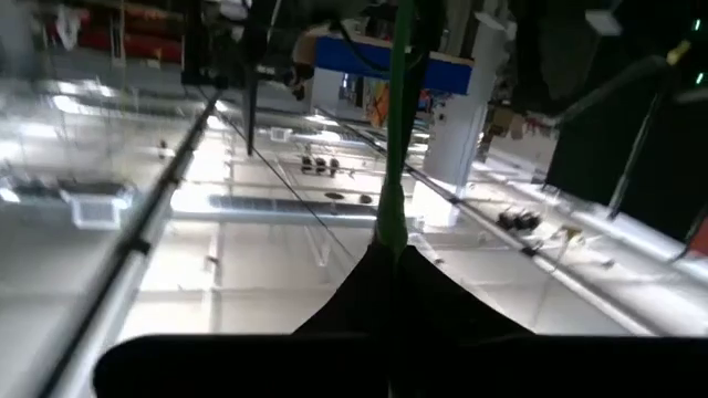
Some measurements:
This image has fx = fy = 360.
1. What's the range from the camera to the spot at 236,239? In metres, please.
3.641 metres
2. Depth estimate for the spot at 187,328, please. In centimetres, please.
262.1 centimetres
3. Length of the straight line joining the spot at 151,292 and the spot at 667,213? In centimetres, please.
351.8 centimetres
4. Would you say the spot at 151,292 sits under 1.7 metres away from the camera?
no
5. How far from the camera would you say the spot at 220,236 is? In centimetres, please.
364.0 centimetres
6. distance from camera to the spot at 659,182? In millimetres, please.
2015 millimetres
